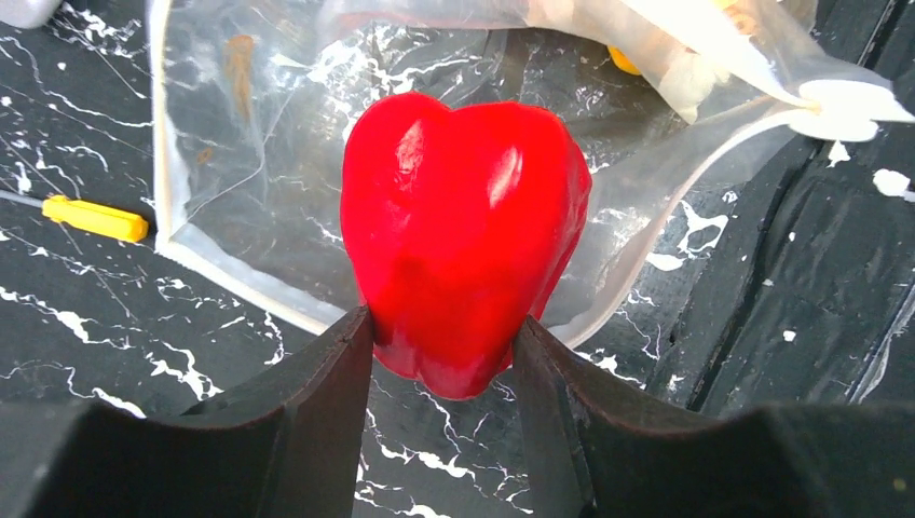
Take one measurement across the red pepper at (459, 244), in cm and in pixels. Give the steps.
Real size ~ 8.5 cm
Endpoints: (445, 398), (473, 105)
Apparent size = sqrt((473 - 445)**2 + (398 - 105)**2) = 294 px
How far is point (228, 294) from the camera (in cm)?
29.0
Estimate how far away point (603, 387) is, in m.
0.084
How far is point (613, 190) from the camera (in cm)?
25.2
